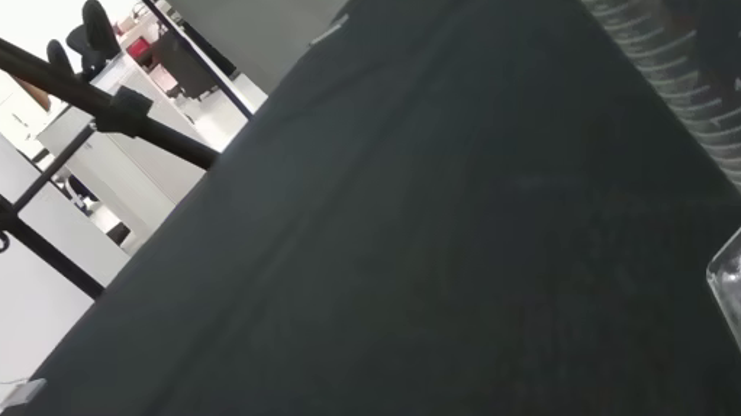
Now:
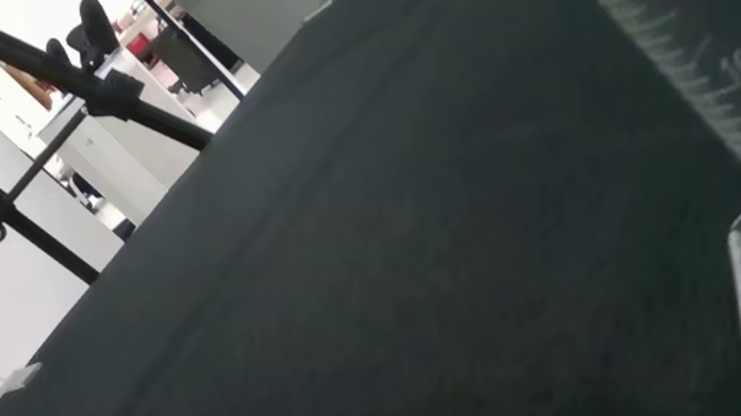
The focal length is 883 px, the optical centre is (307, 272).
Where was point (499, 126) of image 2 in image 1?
[509, 173]
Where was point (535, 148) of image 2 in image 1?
[545, 199]
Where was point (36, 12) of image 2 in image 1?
[39, 14]
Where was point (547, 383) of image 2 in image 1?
out of view
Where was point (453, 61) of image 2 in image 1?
[463, 101]
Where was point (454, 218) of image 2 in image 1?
[464, 263]
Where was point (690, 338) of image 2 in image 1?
[697, 407]
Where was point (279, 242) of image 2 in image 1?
[287, 273]
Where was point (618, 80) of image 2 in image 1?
[627, 136]
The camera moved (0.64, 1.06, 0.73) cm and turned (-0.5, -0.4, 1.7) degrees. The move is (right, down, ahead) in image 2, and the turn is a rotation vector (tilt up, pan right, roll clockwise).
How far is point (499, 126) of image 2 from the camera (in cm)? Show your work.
Same point in image 1: (509, 173)
Lens distortion: small
Without the rotation = (509, 173) rotated by (0.5, 0.4, -1.7) degrees = (513, 159)
Disparity in y = 159 − 126 = 33 px
Pixels from centre = 159 − 272 = -113 px
Depth = (focal length × move down − pixels from centre × move ahead) / disparity = (883 × 1.06 − (-113) × 0.73) / 33 = (935.98 − (-82.49)) / 33 = 1018.47 / 33 = 30.9 cm
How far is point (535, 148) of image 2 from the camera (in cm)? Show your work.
Same point in image 1: (545, 199)
Lens distortion: small
Without the rotation = (545, 199) rotated by (0.5, 0.4, -1.7) degrees = (549, 184)
Disparity in y = 184 − 148 = 36 px
Pixels from centre = 184 − 272 = -88 px
Depth = (focal length × move down − pixels from centre × move ahead) / disparity = (883 × 1.06 − (-88) × 0.73) / 36 = (935.98 − (-64.24)) / 36 = 1000.22 / 36 = 27.8 cm
